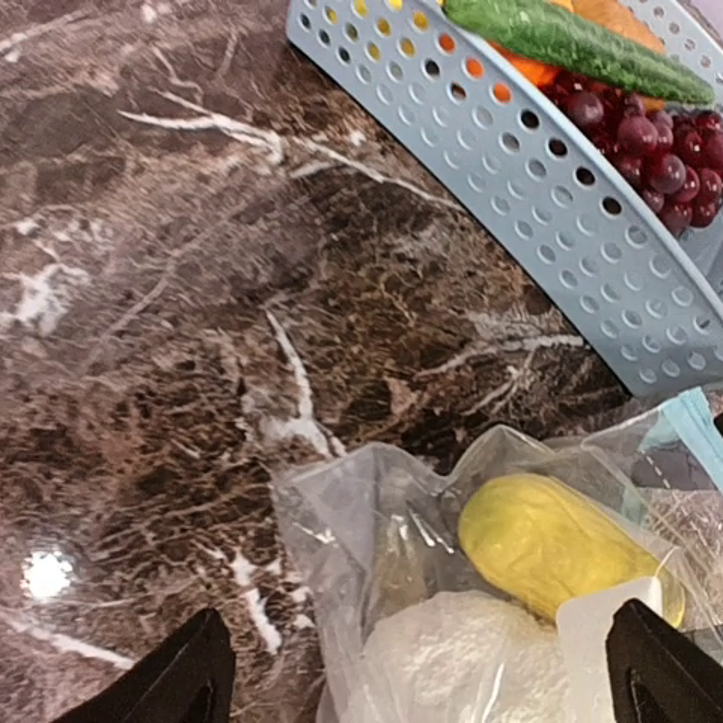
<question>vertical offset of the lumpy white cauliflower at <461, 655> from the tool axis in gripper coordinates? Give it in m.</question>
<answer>0.055 down</answer>
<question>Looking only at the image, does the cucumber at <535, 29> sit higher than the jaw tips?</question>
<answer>yes</answer>
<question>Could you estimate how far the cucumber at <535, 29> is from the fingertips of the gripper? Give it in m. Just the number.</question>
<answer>0.192</answer>
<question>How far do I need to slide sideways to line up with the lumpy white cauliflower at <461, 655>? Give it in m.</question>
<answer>0.014 right</answer>
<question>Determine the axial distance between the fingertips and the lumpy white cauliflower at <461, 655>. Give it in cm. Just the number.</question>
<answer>3.2</answer>
